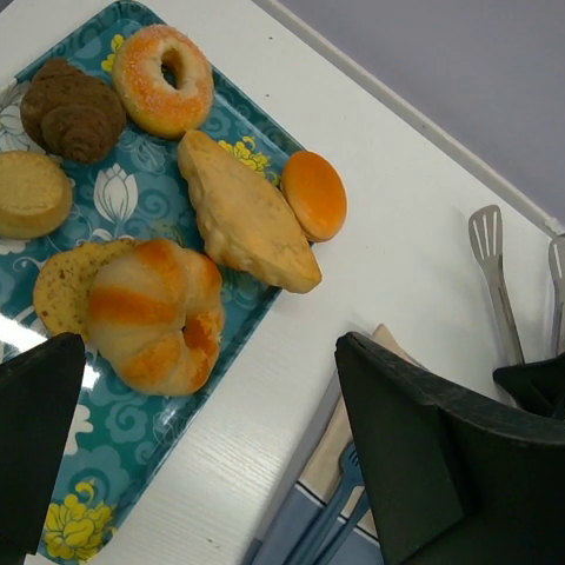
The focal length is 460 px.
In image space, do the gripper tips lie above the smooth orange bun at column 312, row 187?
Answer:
No
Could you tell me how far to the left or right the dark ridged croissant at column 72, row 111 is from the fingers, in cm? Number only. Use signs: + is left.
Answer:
9.6
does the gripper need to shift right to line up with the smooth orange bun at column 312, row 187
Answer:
Yes
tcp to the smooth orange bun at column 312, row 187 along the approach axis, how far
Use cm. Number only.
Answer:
22.1
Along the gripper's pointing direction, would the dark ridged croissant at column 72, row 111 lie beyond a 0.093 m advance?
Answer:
Yes
